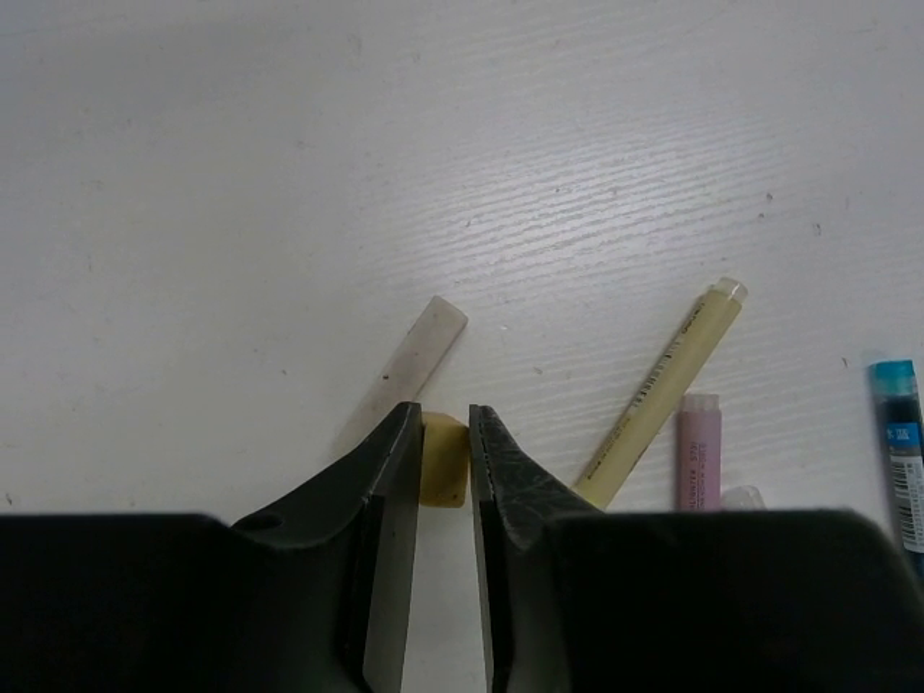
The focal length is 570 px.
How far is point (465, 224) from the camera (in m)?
0.182
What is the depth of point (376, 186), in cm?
18.2
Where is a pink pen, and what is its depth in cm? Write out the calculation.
Location: (700, 417)
Endpoints: (679, 452), (719, 452)
Apparent span = 719 - 679 = 40 px
Physical span ≈ 1.2 cm
Depth = focal length × physical span / apparent span = 570 × 1.2 / 40 = 17.1 cm
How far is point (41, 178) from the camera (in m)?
0.182
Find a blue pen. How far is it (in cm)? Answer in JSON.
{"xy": [892, 376], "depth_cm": 17.5}
